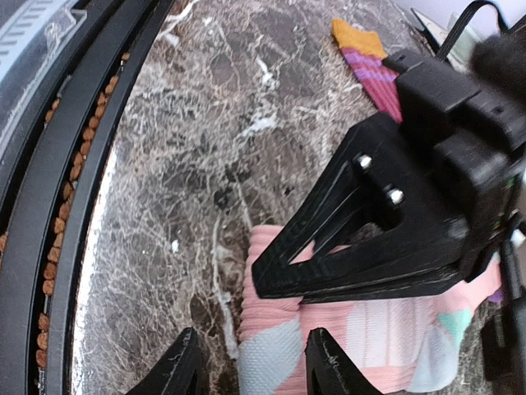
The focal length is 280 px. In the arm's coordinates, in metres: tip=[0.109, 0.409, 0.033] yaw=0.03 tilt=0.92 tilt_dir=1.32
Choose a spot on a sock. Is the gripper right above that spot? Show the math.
Sock: pixel (403, 341)
Spot straight below the gripper: (238, 337)
Gap right in the picture ≈ 0.093 m
Gap up in the picture ≈ -0.012 m
Picture right, in the arm's axes = (cos(yaw), sin(yaw)) = (cos(0.03), sin(0.03)) = (1.000, 0.030)
Picture up, in the arm's axes = (-sin(yaw), cos(yaw)) = (-0.030, 1.000)
Move = gap right · picture right + gap up · picture up = 0.093 · (1.000, 0.030) + (-0.012) · (-0.030, 1.000) = (0.093, -0.009) m
Goal = tip + move = (0.109, 0.409) + (0.093, -0.009) = (0.202, 0.400) m
Distance to move = √(0.093² + (-0.009)²) = 0.093 m
Lined up (within 0.02 m)? 0.093 ≥ 0.02, so no
